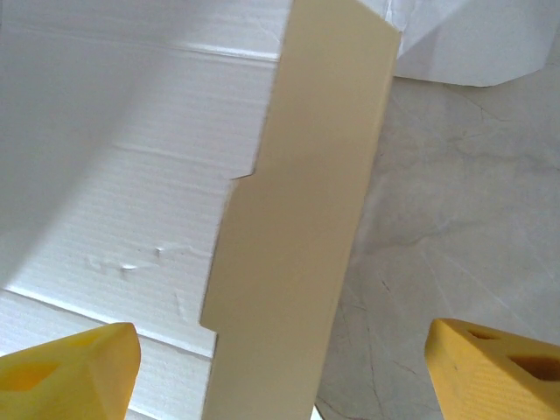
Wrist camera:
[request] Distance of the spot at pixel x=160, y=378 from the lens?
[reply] 0.172 m
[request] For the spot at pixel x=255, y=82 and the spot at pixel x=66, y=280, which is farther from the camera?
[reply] the spot at pixel x=66, y=280
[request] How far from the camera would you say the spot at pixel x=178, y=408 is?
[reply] 0.170 m
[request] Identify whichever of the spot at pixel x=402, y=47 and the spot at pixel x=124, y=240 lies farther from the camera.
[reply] the spot at pixel x=124, y=240
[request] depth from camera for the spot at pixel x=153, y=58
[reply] 0.169 m
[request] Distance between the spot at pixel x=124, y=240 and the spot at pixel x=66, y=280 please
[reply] 0.043 m
